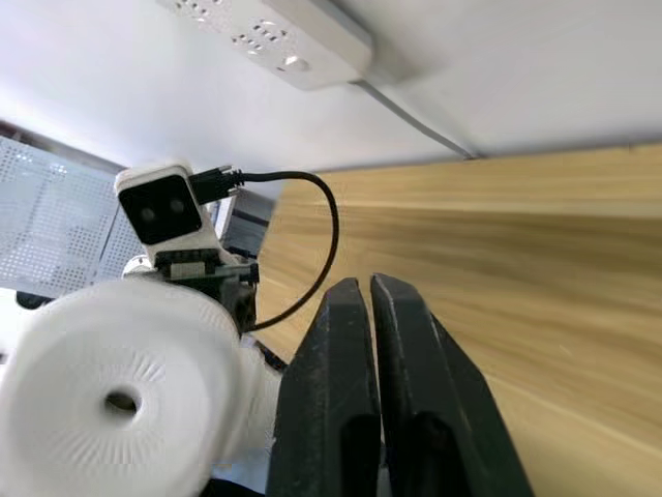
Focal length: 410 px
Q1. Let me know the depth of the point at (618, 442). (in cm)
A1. 23.3

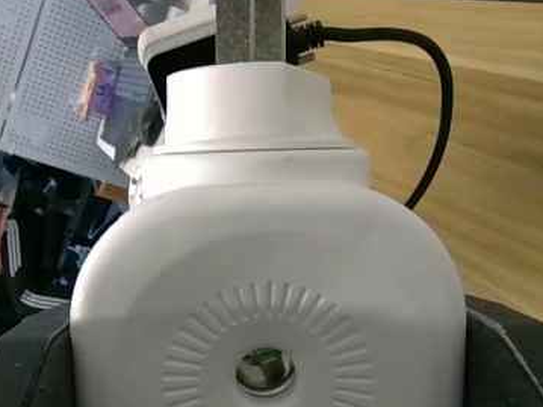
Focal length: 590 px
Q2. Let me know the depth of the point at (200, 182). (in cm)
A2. 8.9

